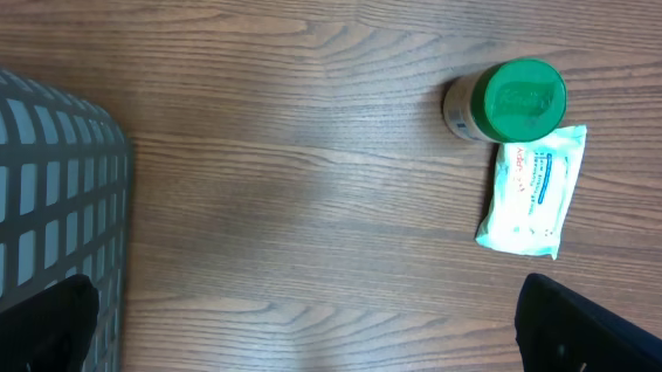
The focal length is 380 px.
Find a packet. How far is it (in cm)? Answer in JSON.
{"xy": [537, 165], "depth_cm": 35.4}
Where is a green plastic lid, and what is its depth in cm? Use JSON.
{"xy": [519, 95], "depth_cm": 29.3}
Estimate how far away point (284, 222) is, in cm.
38.6
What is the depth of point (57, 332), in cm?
7.9
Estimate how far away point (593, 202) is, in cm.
38.5
